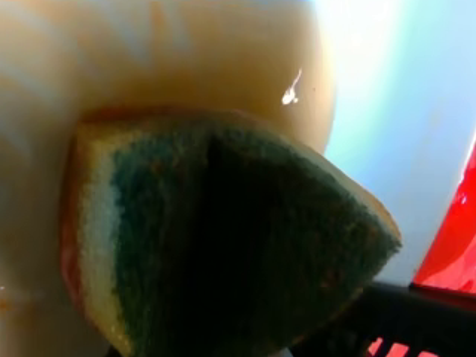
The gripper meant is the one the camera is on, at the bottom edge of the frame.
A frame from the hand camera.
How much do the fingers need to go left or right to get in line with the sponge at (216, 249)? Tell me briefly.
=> Should be 0.7 cm right.
